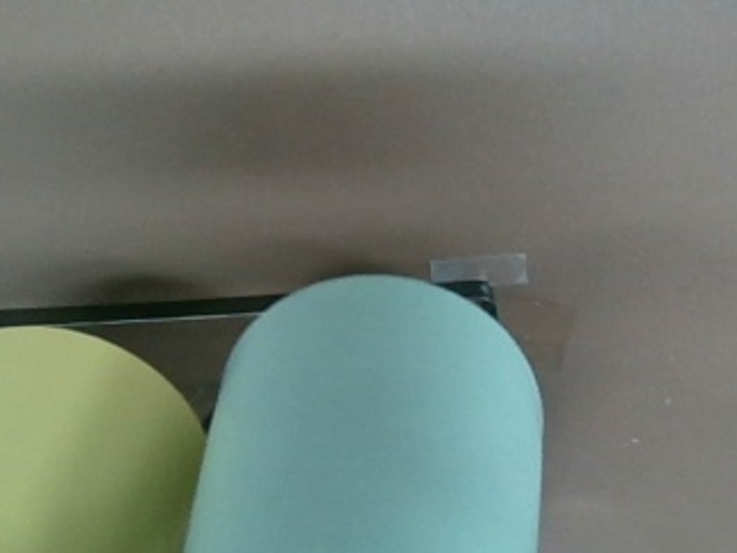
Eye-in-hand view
(1) Estimate the camera's range to the mint cup seen at [361, 551]. I need it in centimeters.
Solution: 13.2
(2) Report the depth value at the point at [305, 114]. I need it in centimeters.
Solution: 26.6
(3) What's nearer the camera in this picture, the point at [14, 481] or the point at [12, 159]?
Solution: point at [14, 481]
(4) how far away is the point at [107, 98] from the camera in this shot
I need it in centimeters.
Solution: 26.8
(5) Find the depth of the point at [547, 395]. I need it in centimeters.
Solution: 29.0
